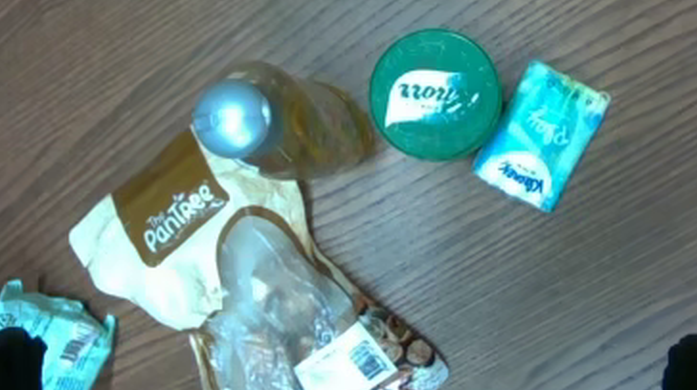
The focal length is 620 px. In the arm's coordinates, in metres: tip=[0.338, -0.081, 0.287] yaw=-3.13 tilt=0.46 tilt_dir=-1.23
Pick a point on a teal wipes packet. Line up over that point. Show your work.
Teal wipes packet: pixel (525, 161)
Going straight down, the gripper lands at: (446, 196)
Gap right in the image: about 0.045 m
Gap up in the image: about 0.023 m
Image right, in the arm's axes = (cos(yaw), sin(yaw)) = (cos(-3.13), sin(-3.13)) = (-1.000, -0.012)
Image up, in the arm's axes = (-sin(yaw), cos(yaw)) = (0.012, -1.000)
Move = gap right * image right + gap up * image up = 0.045 * (-1.000, -0.012) + 0.023 * (0.012, -1.000) = (-0.045, -0.024) m
Target = tip + move = (0.338, -0.081) + (-0.045, -0.024) = (0.293, -0.105) m
Length of the move = sqrt((-0.045)^2 + (-0.024)^2) = 0.051 m
Lined up before the move (within 0.02 m)? 0.051 >= 0.02, so no
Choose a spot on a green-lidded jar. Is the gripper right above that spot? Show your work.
Green-lidded jar: pixel (437, 94)
Going straight down, the gripper lands at: (446, 196)
Gap right in the image: about -0.001 m
Gap up in the image: about 0.057 m
Image right, in the arm's axes = (cos(yaw), sin(yaw)) = (cos(-3.13), sin(-3.13)) = (-1.000, -0.012)
Image up, in the arm's axes = (-sin(yaw), cos(yaw)) = (0.012, -1.000)
Move = gap right * image right + gap up * image up = -0.001 * (-1.000, -0.012) + 0.057 * (0.012, -1.000) = (0.002, -0.057) m
Target = tip + move = (0.338, -0.081) + (0.002, -0.057) = (0.340, -0.138) m
Length of the move = sqrt(0.002^2 + (-0.057)^2) = 0.057 m
Lined up (within 0.02 m)? 0.057 >= 0.02, so no
